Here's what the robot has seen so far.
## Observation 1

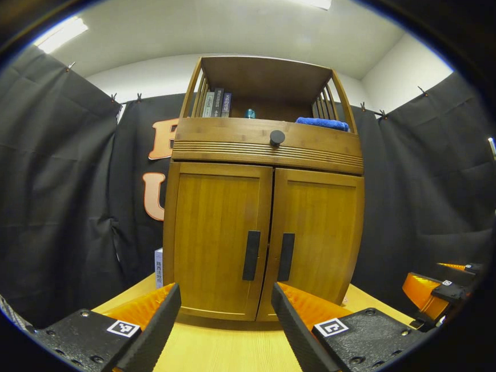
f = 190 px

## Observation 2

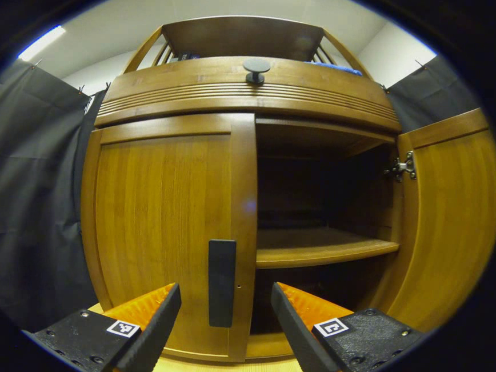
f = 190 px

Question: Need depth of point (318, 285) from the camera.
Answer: 566 millimeters.

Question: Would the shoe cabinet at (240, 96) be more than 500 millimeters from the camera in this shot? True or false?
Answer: False.

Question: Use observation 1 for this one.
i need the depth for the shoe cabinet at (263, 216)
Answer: 459 millimeters.

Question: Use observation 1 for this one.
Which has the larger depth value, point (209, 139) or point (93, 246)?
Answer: Point (93, 246).

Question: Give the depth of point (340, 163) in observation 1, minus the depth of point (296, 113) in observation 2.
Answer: 233 millimeters.

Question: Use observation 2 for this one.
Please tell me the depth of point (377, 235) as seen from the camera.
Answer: 309 millimeters.

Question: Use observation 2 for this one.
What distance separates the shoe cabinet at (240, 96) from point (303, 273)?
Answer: 661 millimeters.

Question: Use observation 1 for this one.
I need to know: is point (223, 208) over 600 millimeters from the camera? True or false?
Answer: False.

